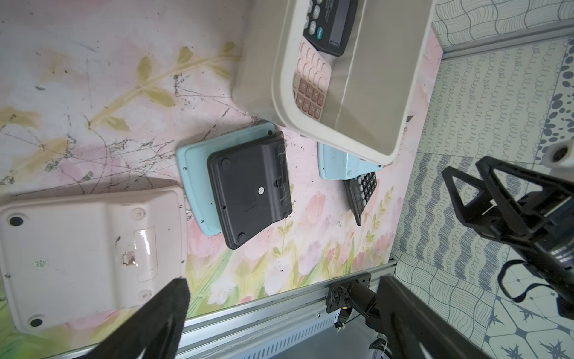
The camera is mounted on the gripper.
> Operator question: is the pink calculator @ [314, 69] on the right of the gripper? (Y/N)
Y
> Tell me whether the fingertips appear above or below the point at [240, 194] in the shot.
below
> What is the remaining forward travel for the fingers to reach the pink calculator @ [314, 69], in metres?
0.290 metres
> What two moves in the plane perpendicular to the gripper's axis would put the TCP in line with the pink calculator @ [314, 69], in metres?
0.048 metres to the right; 0.084 metres up
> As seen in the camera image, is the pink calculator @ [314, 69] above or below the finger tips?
above
